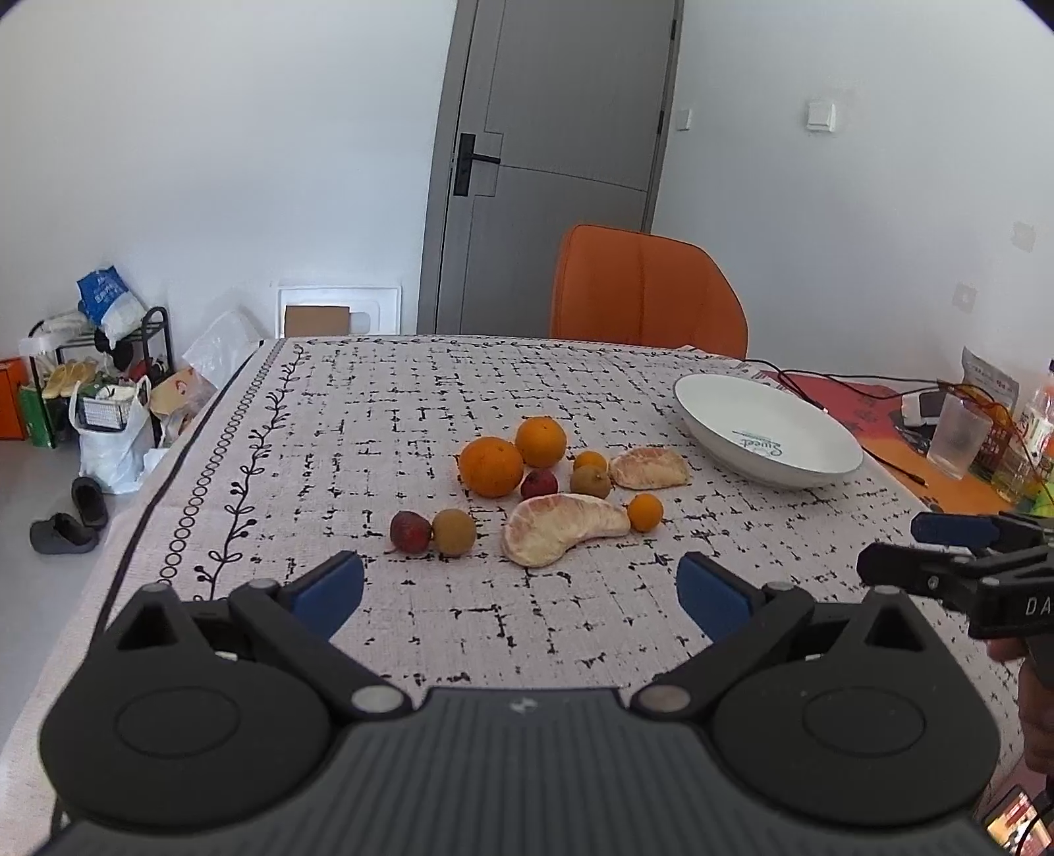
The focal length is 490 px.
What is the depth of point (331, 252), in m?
1.575
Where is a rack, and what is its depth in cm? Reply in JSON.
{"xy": [151, 325], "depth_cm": 137.2}
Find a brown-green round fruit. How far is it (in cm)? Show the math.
Location: (452, 527)
Endpoints: (453, 508), (453, 556)
Size in pixels = 556 - 508 = 48 px
True size: about 2.7 cm
Distance = focal length * true size / size in pixels = 490 * 2.7 / 48 = 27.6 cm
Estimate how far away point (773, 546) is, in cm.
31.7
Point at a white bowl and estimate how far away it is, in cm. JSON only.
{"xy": [759, 429], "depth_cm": 48.1}
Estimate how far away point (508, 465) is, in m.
0.319
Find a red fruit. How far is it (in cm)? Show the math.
Location: (412, 533)
Endpoints: (390, 526), (430, 538)
Size in pixels = sqrt((430 - 390)^2 + (538 - 526)^2) = 42 px
True size: about 2.3 cm
Distance = focal length * true size / size in pixels = 490 * 2.3 / 42 = 26.8 cm
